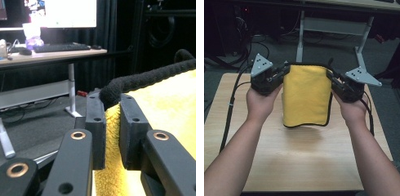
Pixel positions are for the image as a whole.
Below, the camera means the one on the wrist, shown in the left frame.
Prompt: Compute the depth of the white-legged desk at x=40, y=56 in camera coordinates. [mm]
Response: The depth is 1125 millimetres.

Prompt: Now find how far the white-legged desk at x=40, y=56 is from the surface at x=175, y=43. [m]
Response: About 0.930 metres apart.

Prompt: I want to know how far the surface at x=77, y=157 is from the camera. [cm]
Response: I'd estimate 5.9 centimetres.

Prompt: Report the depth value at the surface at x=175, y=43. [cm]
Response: Maybe 126.0 centimetres.

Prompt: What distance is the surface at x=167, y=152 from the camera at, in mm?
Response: 63 millimetres, roughly.

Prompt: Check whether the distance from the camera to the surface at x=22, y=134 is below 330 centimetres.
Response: yes

